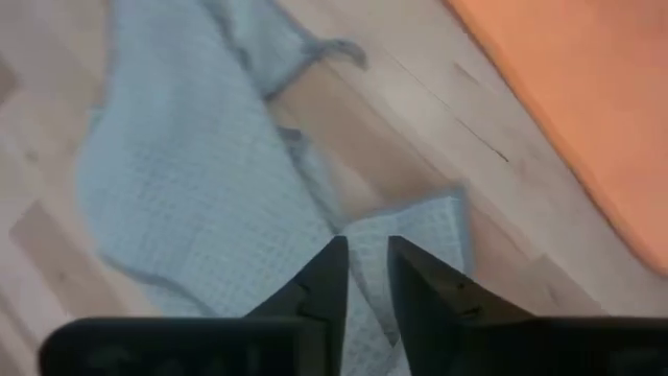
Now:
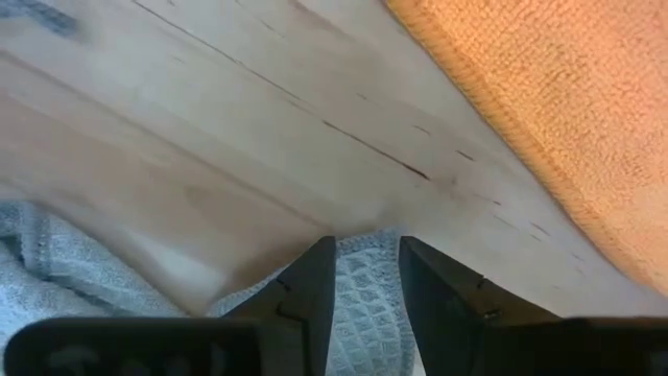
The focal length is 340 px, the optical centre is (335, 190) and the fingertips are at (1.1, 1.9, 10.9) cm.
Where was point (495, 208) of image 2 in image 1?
[545, 186]
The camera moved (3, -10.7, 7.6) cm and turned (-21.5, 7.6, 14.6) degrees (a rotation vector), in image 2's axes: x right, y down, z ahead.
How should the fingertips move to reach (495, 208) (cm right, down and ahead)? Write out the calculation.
Same point in image 1: (545, 186)
Lens distortion: small
Corrected for the turn = (545, 186) rotated by (21.5, -7.6, -14.6) degrees = (481, 7)
Parallax in y = 7 - 208 = -201 px
Pixels from centre = 7 - 190 = -183 px
Depth = (focal length * move down - pixels from centre * move ahead) / parallax = (340 * (-10.7) - (-183) * 7.6) / (-201) = (-3638 - (-1390.8)) / (-201) = -2247.2 / (-201) = 11.2 cm
Right of the camera = (x - centre x) * depth / focal length = (495 - 335) * 11.2 / 340 = 5.3 cm
Down from the camera = (y - centre y) * depth / focal length = (208 - 190) * 11.2 / 340 = 0.6 cm
From the fingertips = (right, down, depth) - fingertips = (5.3, 0.6, 11.2) - (1.1, 1.9, 10.9) = (4.2, -1.3, 0.3) cm
Between the fingers? maybe
